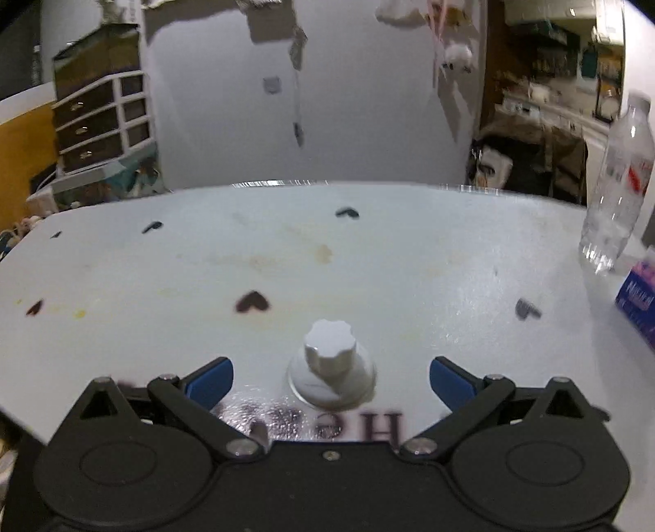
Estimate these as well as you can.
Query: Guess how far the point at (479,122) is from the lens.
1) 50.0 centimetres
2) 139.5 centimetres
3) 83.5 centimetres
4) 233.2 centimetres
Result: 3
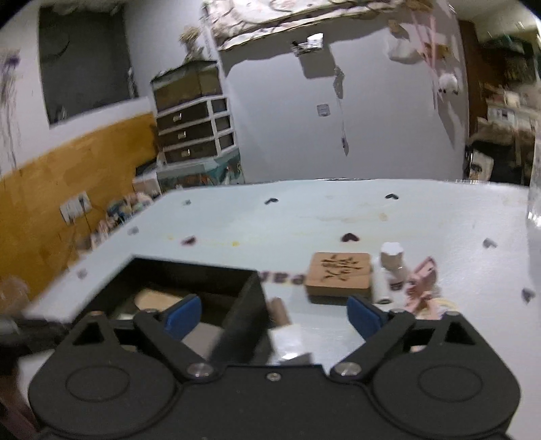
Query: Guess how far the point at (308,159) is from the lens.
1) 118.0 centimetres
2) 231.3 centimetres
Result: 1
